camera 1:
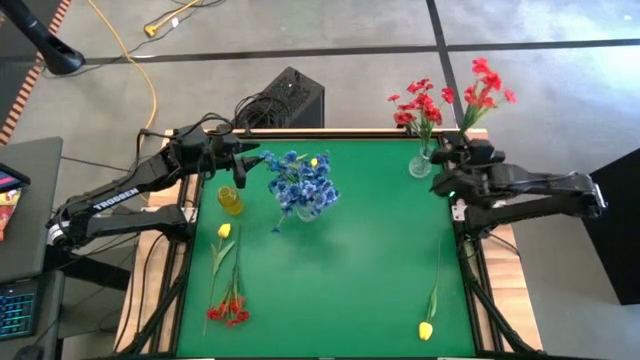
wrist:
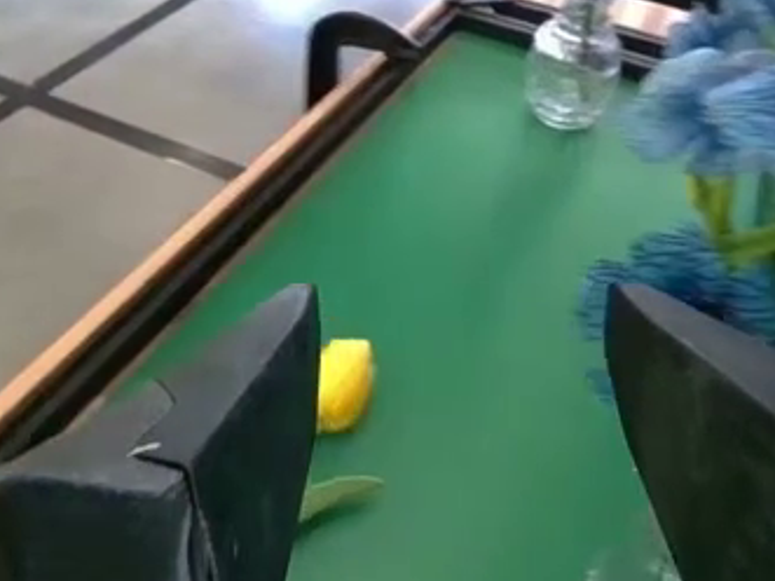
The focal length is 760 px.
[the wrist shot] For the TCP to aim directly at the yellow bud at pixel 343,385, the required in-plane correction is 37mm left and 174mm down.
